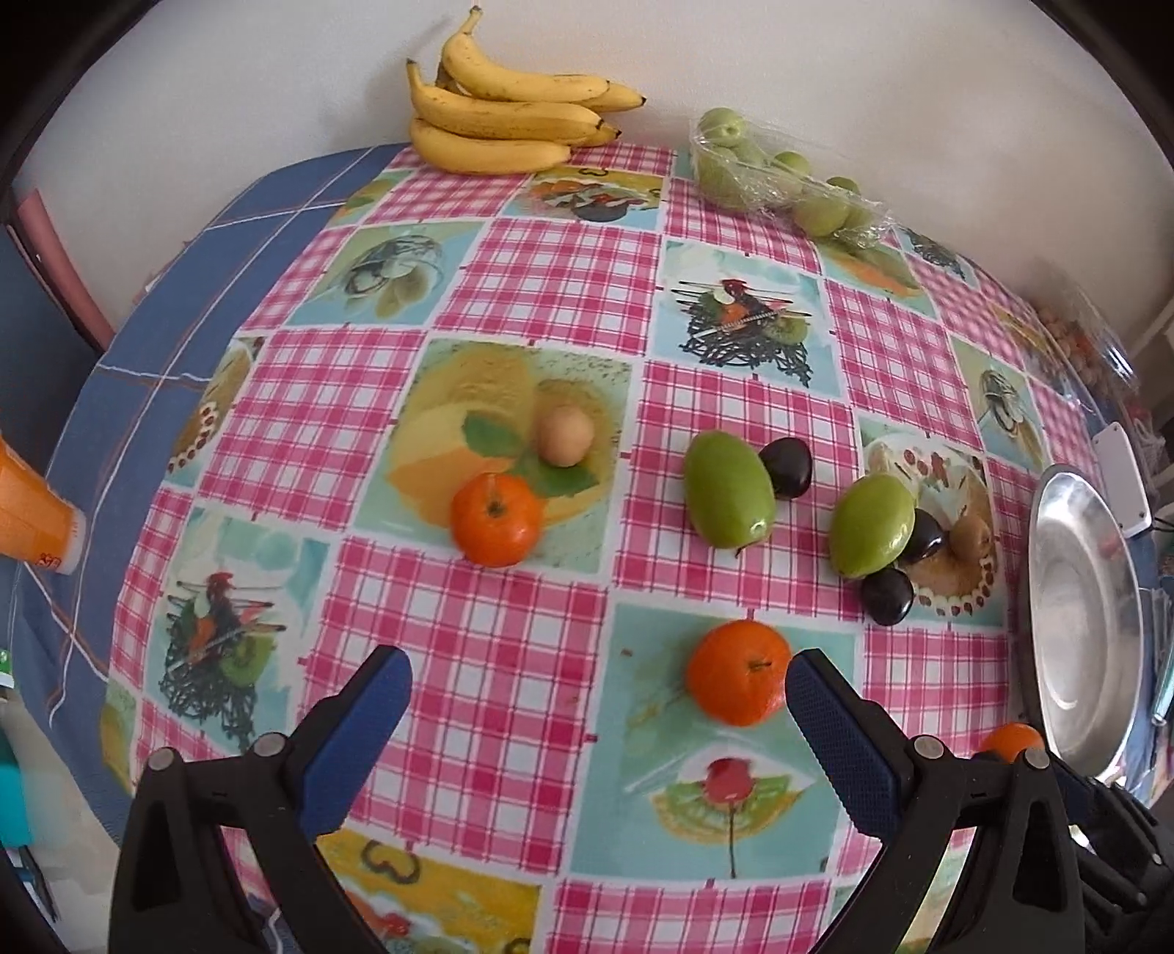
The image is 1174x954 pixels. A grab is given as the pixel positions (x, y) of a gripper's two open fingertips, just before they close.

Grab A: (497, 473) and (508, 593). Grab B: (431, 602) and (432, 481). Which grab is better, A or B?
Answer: A

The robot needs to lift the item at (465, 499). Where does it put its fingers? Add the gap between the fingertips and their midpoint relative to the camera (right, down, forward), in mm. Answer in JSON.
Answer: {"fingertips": [[435, 530], [570, 530]], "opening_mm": 56, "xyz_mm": [-38, 5, 178]}

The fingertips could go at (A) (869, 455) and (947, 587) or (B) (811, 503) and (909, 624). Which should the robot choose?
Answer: B

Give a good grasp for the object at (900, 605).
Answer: [[817, 498], [913, 612]]

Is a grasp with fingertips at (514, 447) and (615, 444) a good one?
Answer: Yes

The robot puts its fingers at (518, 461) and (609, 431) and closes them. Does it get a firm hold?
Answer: Yes

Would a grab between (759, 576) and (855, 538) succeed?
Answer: No

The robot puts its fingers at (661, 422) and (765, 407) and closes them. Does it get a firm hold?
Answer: No

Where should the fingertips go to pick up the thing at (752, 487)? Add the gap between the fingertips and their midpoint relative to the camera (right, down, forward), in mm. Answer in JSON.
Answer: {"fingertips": [[699, 427], [745, 580]], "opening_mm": 72, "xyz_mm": [54, -8, 188]}

